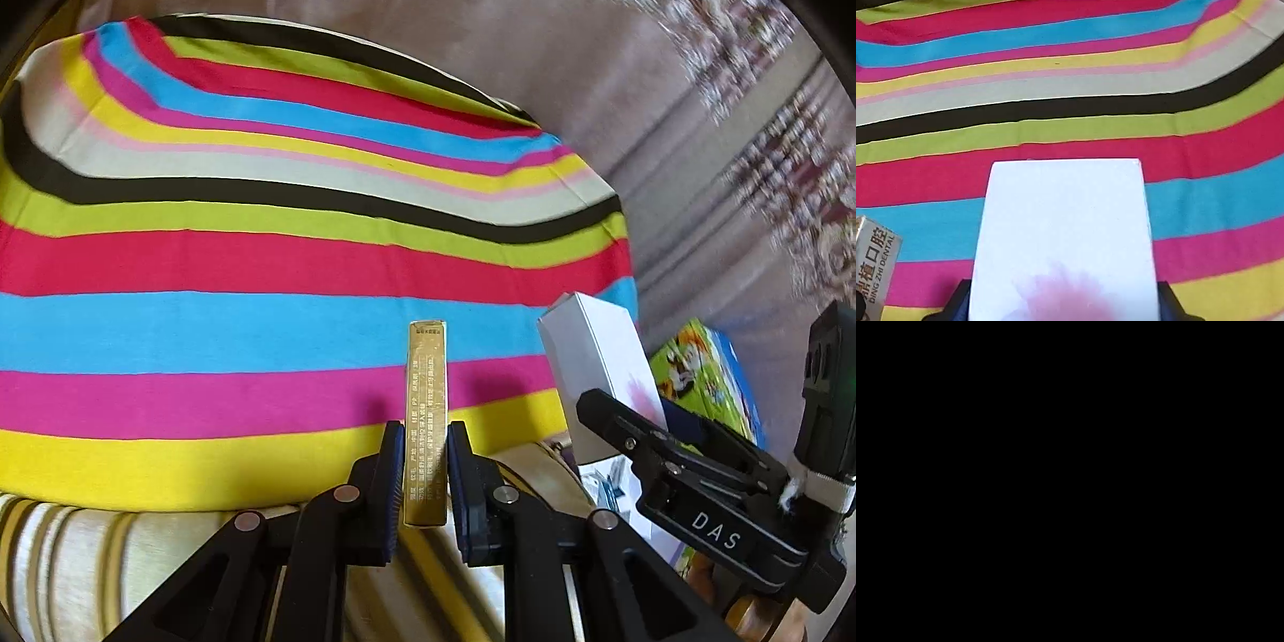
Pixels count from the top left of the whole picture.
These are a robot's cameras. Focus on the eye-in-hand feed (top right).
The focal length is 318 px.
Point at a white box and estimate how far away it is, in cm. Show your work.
Pixel: (1065, 261)
Opposite edges: (973, 270), (1154, 266)
Span in pixels = √((1154 − 973)² + (270 − 266)²) = 181 px
Real span ≈ 6.1 cm
Distance = focal length × real span / span in pixels = 318 × 6.1 / 181 = 10.7 cm
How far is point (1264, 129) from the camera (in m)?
0.307
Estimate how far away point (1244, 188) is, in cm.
28.5
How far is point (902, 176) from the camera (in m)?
0.313
